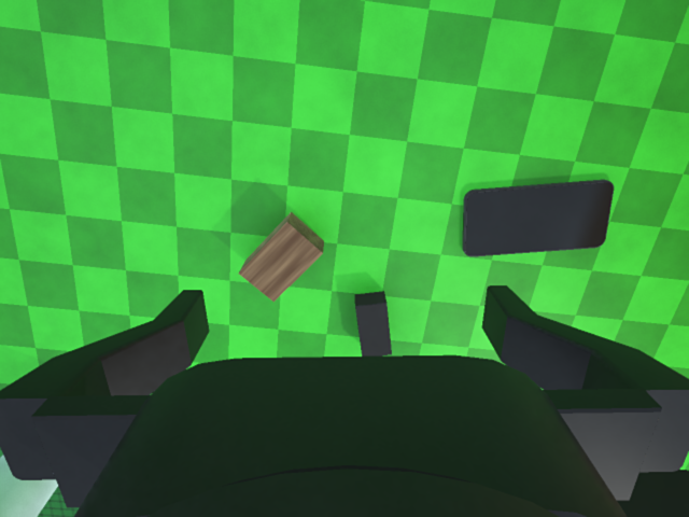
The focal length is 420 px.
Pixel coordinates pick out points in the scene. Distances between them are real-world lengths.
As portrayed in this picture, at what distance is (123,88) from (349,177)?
0.229m

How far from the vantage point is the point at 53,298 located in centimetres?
47.8

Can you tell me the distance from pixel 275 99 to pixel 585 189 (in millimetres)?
321

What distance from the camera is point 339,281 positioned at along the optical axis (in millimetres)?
473

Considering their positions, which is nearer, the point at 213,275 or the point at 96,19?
the point at 96,19

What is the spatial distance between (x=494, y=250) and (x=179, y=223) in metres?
0.337

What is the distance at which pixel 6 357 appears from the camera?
19.97 inches

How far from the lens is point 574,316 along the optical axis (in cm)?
49.2

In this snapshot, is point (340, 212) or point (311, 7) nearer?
point (311, 7)

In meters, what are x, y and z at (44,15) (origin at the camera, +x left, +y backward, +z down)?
(0.265, -0.373, -0.215)

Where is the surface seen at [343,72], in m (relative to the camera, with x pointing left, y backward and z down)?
(0.001, -0.393, -0.173)

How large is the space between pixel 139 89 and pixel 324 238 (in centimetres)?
22.7

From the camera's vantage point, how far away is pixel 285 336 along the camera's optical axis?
1.638ft

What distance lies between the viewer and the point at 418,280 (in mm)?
473

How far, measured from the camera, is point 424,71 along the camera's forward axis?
1.289 feet

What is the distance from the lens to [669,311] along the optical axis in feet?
1.609

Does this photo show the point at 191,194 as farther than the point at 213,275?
No
